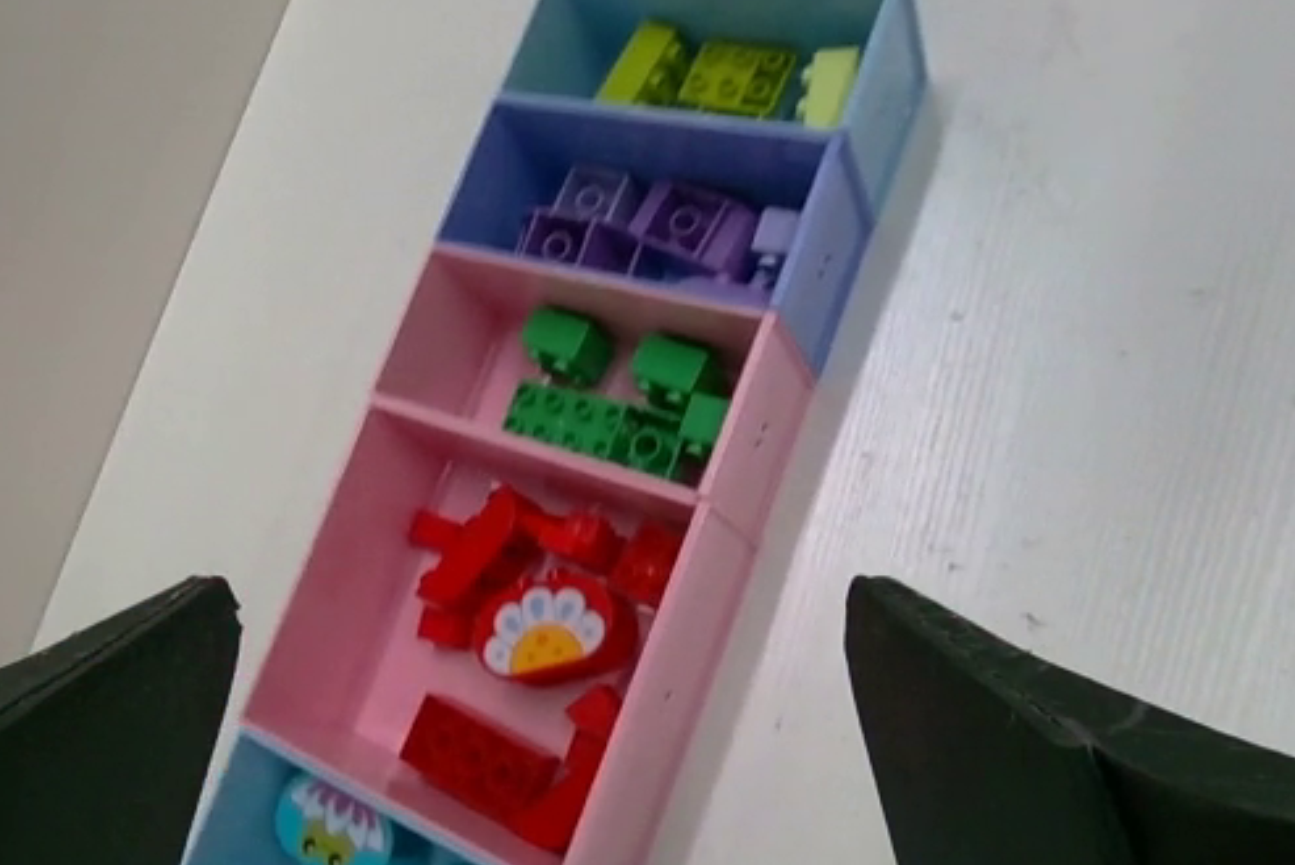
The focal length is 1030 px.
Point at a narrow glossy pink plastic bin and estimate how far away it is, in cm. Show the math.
Location: (345, 671)
Opposite edges: (302, 575), (691, 720)
Size in the image = sqrt((691 - 302)^2 + (720 - 575)^2) = 415 px
Physical size: about 17.5 cm
Depth = focal length * physical size / size in the image = 1030 * 17.5 / 415 = 43.4 cm
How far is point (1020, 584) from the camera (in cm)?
38.5
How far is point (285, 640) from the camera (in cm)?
43.5
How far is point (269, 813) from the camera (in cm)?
44.8
